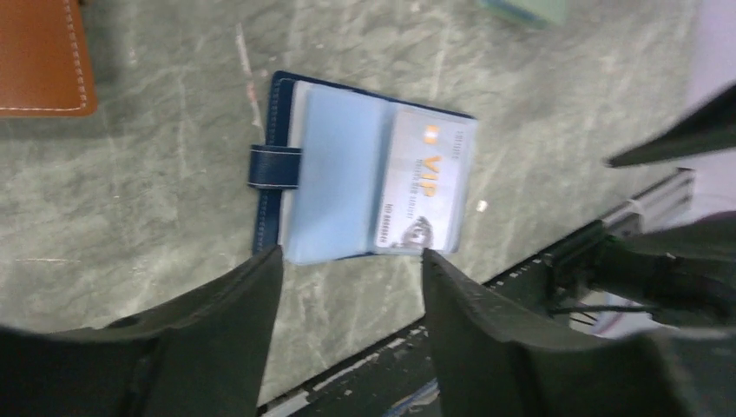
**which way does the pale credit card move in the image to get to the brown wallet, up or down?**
up

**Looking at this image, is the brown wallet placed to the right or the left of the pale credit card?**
left

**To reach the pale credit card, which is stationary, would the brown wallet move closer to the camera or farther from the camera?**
farther

